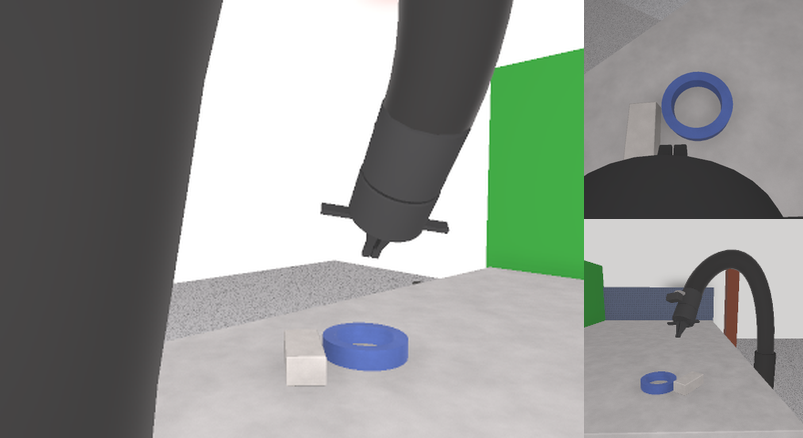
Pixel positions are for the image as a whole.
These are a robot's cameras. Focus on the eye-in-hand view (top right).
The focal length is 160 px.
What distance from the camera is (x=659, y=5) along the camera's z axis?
1.598 metres

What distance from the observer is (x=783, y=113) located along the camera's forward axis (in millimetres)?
248

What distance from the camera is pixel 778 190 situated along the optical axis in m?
0.219

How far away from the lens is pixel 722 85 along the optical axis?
244 mm

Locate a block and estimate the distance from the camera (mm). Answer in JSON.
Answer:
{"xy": [642, 130], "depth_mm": 224}

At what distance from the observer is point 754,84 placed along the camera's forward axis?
0.266 meters

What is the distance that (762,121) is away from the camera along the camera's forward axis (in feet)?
0.810

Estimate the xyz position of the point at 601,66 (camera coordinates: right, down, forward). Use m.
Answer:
(-0.185, -0.088, 0.306)

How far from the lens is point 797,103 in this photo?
251mm

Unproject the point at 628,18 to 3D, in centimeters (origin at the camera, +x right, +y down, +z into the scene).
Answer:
(-68.1, -96.1, 158.0)

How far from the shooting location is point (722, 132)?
9.71 inches
